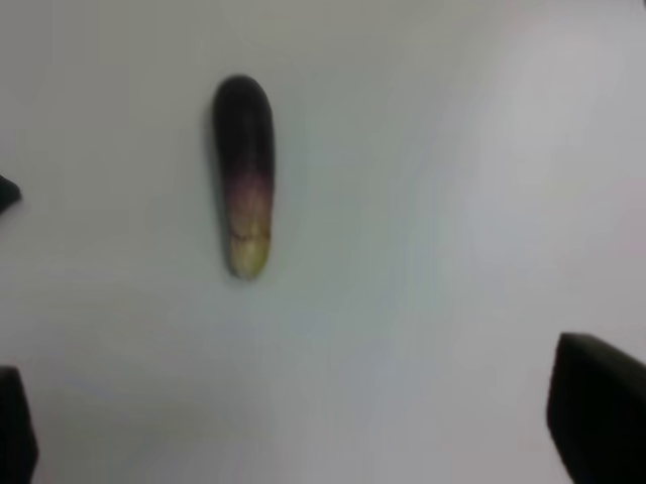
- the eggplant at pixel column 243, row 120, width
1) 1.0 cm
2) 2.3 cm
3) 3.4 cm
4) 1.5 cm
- 3
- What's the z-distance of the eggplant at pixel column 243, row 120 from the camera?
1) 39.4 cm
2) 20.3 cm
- 1
